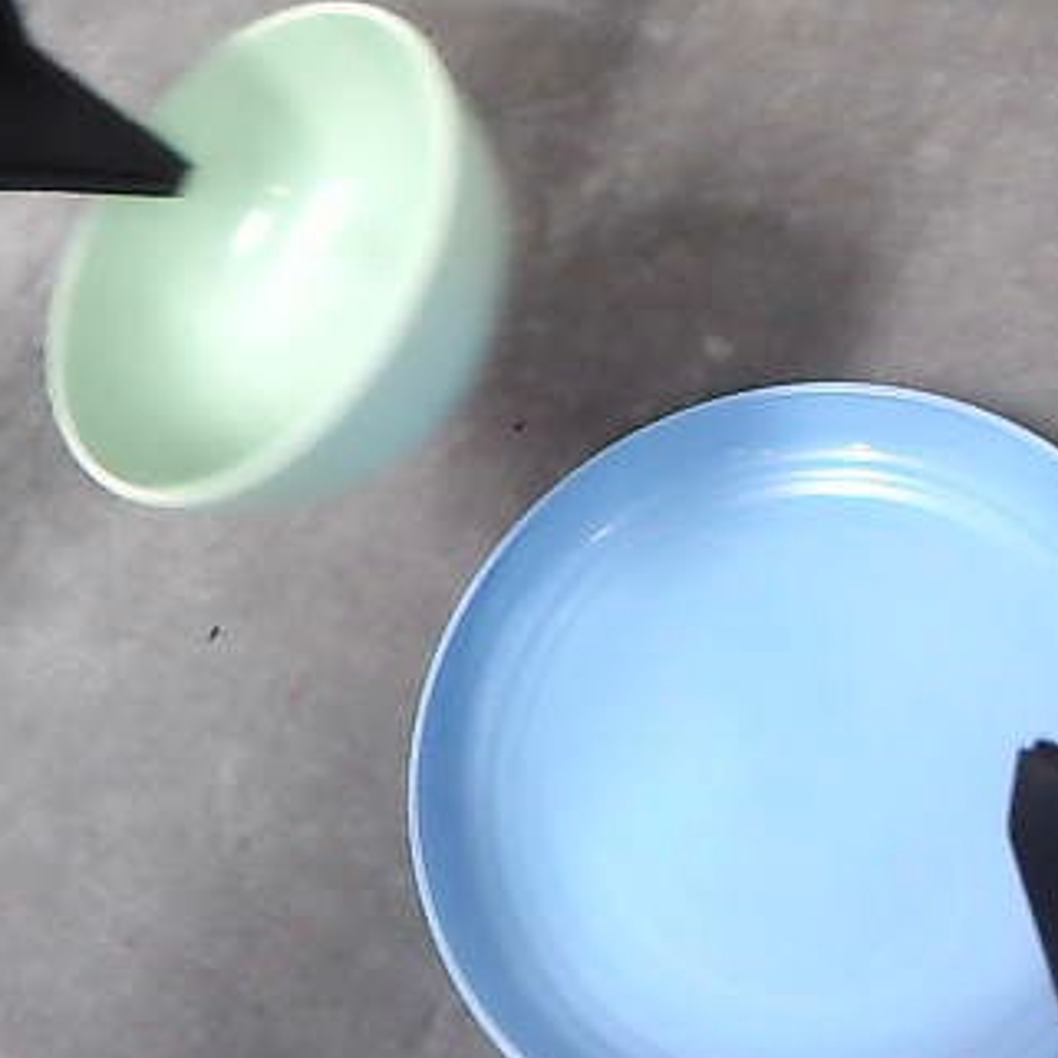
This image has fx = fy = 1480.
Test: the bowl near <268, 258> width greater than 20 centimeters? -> No
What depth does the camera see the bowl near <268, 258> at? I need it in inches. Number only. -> 17.0
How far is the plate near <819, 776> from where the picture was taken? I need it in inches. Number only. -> 14.7
